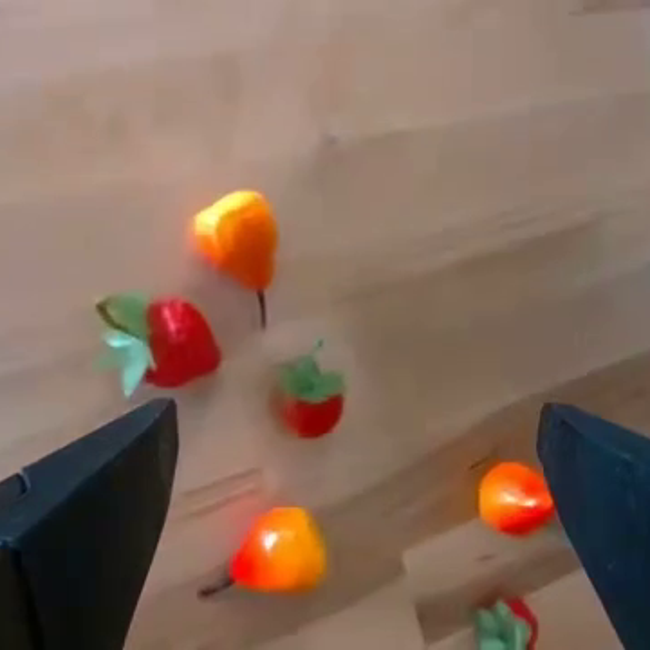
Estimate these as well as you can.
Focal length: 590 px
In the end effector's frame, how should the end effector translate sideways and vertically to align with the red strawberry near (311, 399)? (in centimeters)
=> Move 0.7 centimeters to the left and 4.6 centimeters down.
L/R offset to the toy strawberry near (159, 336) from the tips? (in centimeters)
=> That's 6.0 centimeters to the left.
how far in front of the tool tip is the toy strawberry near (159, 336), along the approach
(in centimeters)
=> That'd be 9.4 centimeters.
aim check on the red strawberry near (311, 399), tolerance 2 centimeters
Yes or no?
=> No
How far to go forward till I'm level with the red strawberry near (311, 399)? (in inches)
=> About 4.1 inches along the axis.
